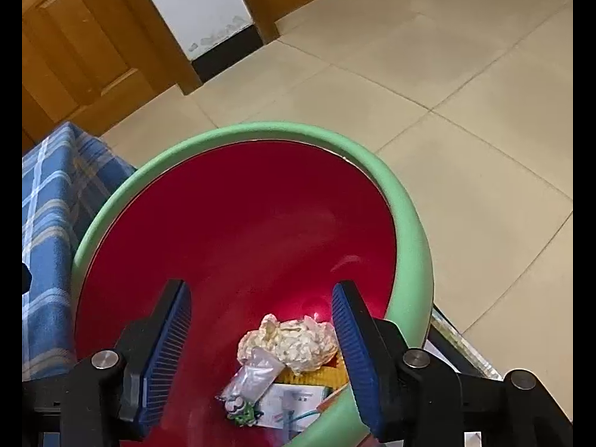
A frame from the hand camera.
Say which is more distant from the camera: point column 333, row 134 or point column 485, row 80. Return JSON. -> {"value": "point column 485, row 80"}
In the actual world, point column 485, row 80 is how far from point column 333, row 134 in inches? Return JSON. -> {"value_in": 39.6}
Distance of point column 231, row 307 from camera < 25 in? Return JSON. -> {"value": true}
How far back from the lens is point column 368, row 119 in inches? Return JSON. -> {"value_in": 40.7}
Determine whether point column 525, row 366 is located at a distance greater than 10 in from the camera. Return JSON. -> {"value": true}
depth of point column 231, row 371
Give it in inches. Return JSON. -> {"value_in": 14.7}
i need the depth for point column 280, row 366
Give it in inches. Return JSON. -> {"value_in": 13.9}
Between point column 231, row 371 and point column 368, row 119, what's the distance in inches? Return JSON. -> {"value_in": 33.5}
